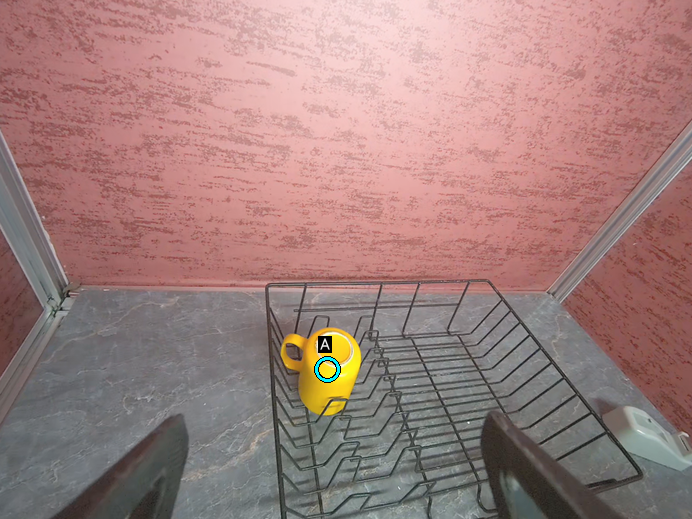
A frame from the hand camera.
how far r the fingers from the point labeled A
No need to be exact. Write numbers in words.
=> Thirty centimetres
